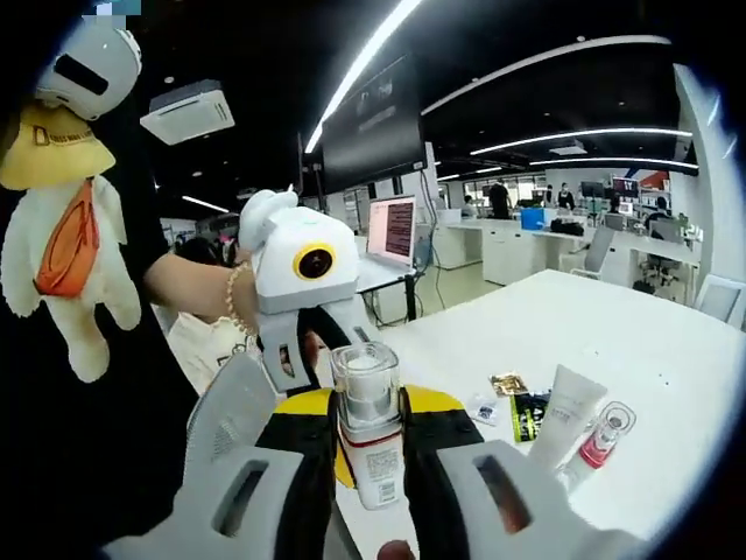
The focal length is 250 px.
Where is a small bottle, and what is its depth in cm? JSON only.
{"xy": [364, 368], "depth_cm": 9.9}
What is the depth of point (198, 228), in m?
4.703
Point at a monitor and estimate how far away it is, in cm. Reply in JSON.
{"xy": [392, 215], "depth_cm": 84.7}
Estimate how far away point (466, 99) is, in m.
2.756
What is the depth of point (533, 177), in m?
4.679
